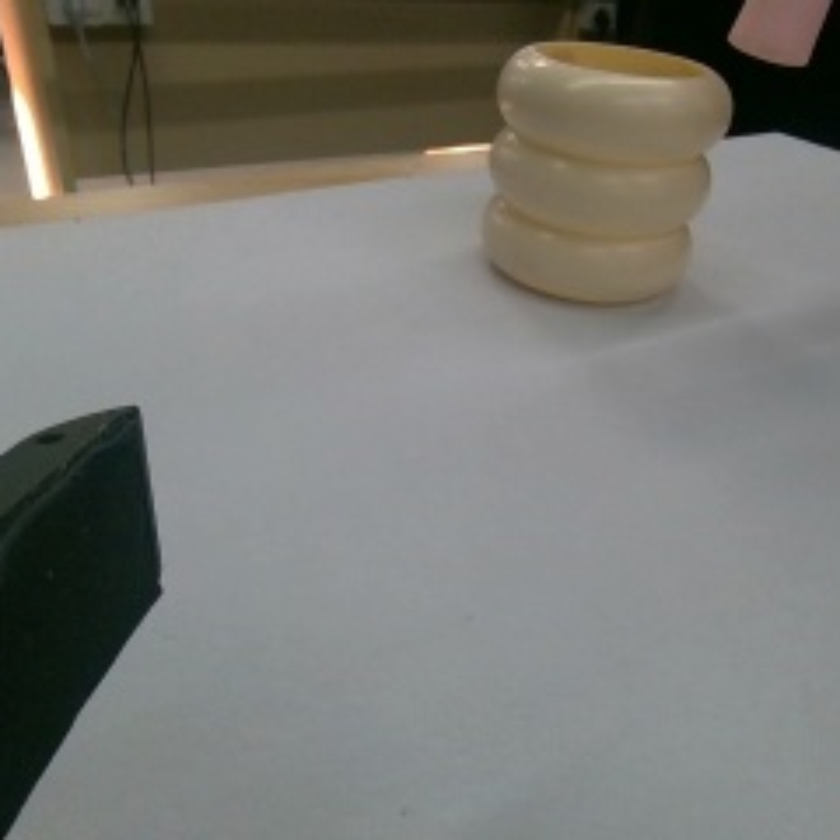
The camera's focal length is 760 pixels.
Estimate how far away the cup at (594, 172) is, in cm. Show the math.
Actual span ≈ 10.0 cm
Endpoints: (488, 159), (710, 188)
Apparent span = sqrt((710 - 488)^2 + (188 - 159)^2) = 224 px
Distance = focal length * actual span / apparent span = 760 * 10.0 / 224 = 33.9 cm
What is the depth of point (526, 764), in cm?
16.5
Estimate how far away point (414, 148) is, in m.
1.691
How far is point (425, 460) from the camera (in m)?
0.249
